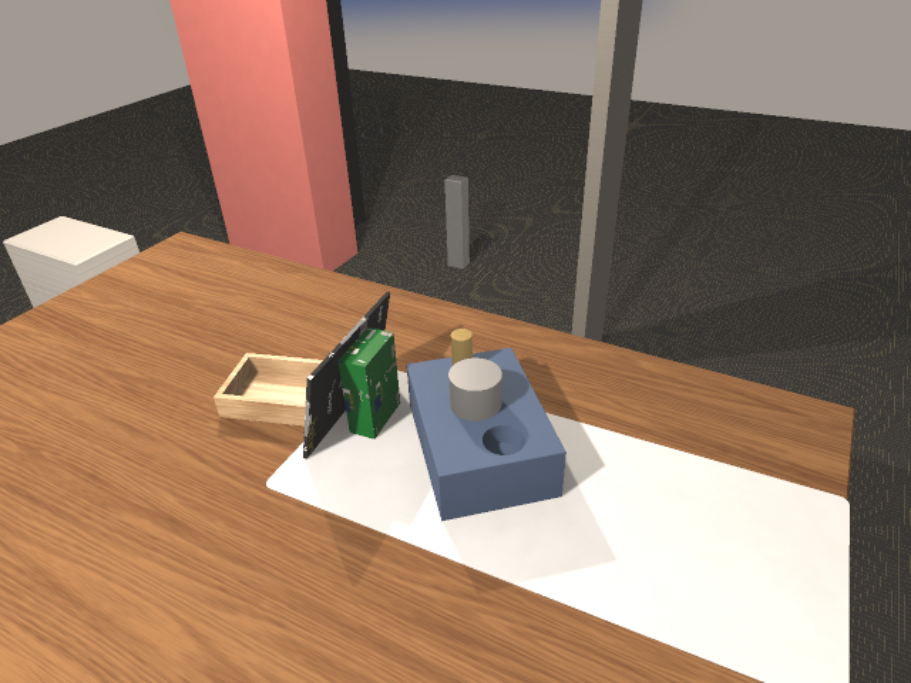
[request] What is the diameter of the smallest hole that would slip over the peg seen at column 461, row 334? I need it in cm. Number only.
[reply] 2
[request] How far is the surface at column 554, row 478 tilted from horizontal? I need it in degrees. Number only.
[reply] 90
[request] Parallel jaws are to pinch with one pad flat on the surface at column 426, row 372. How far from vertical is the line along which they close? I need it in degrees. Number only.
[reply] 0
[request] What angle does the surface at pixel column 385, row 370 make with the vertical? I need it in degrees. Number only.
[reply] 0
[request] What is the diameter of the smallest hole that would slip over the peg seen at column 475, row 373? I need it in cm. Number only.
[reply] 5
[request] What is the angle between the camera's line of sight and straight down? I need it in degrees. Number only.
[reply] 55
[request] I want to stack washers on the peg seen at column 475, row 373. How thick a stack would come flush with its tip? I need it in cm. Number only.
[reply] 4
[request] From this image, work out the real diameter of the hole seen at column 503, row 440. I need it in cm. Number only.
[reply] 4
